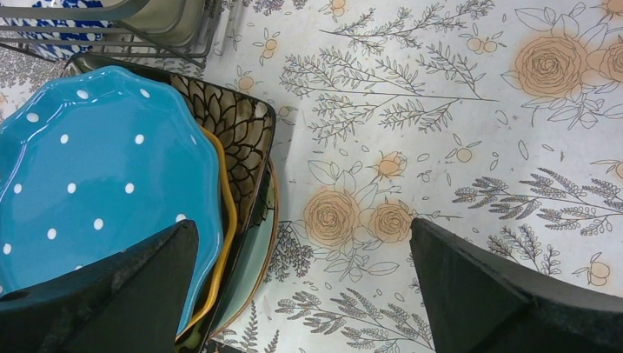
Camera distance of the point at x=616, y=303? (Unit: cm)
The camera is 6.9 cm from the point at x=616, y=303.
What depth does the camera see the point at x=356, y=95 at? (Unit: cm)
27.4 cm.
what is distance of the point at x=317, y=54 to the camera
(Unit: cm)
Roughly 28.9 cm.
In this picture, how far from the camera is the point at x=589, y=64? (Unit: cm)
It's 23.5 cm away.
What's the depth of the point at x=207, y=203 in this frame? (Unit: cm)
Maybe 21.3 cm.
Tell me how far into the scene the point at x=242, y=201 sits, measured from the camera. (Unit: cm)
Somewhere near 24.9 cm.
